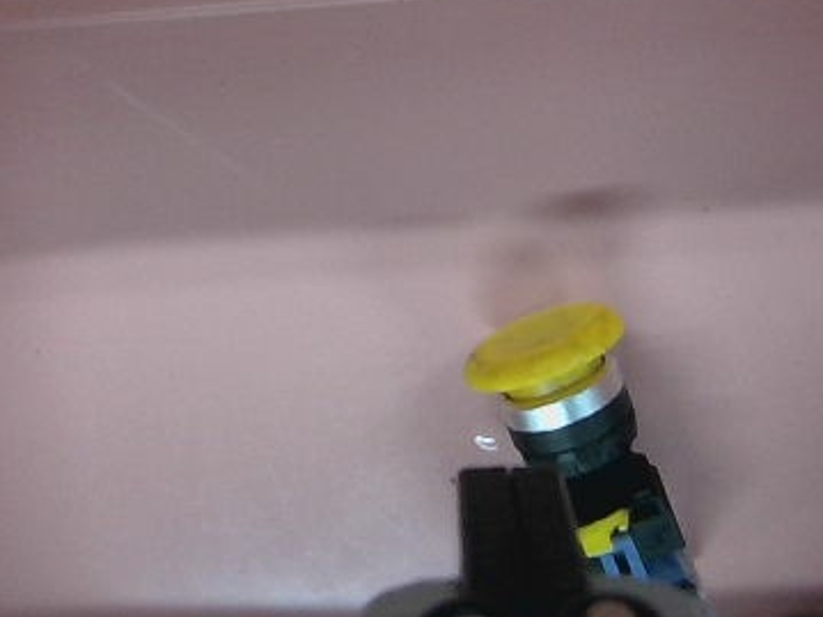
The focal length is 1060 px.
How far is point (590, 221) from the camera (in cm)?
26.4
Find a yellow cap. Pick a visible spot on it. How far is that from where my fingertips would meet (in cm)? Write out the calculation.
Where the fingertips would meet: pixel (505, 538), depth ≈ 16.0 cm
Yellow cap: pixel (546, 352), depth ≈ 23.4 cm
Ahead = object depth − fingertip depth = 23.4 − 16.0 = 7.4 cm
Right of the fingertips ≈ 1.5 cm
Down from the fingertips ≈ -1.4 cm
Distance = √(ahead² + right² + down²) = √(7.4² + 1.5² + (-1.4)²) = 7.7 cm
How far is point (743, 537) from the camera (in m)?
0.27
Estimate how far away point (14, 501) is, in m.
0.28
